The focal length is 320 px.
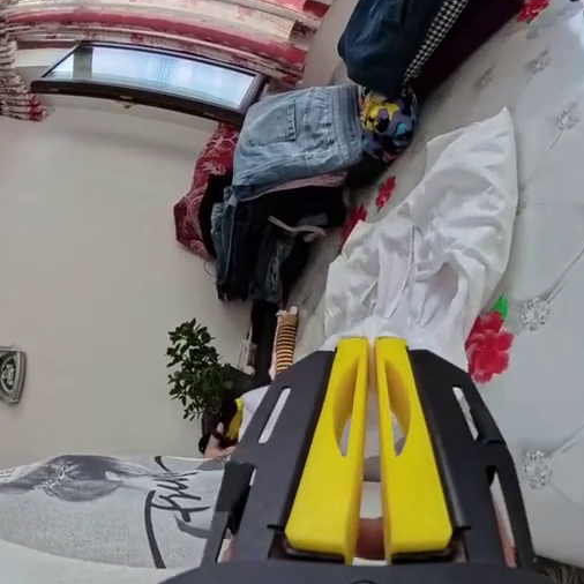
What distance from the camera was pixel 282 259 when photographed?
1200mm

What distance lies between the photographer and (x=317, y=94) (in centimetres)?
78.3

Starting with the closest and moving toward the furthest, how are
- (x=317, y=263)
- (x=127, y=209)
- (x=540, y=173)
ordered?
(x=540, y=173)
(x=317, y=263)
(x=127, y=209)

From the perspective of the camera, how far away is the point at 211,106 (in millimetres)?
1763

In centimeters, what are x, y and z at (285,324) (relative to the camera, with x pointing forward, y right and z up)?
(110.7, -2.3, -11.1)

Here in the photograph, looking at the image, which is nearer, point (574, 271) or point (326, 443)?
point (326, 443)

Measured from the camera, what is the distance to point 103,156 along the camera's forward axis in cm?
209.6

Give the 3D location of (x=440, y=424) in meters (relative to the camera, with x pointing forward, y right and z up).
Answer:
(0.072, 0.037, -0.033)

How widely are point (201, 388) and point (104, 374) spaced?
29.64 inches

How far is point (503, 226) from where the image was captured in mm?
303

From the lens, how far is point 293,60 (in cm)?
167.6

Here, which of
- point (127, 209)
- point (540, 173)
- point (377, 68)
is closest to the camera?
point (540, 173)

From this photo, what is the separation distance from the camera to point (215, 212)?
1.14 m

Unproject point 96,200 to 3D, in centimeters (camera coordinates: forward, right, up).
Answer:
(200.5, -133.5, 64.9)

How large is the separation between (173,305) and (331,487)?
2.04 m

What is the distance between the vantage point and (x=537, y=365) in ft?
0.77

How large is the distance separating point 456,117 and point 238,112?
5.243 feet

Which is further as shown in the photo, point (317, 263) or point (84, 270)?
point (84, 270)

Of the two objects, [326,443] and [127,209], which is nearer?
[326,443]

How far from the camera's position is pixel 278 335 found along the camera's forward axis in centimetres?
109.3

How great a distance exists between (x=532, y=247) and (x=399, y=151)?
1.580 feet

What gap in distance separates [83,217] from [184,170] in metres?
0.76

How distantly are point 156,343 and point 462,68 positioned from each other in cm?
190.1
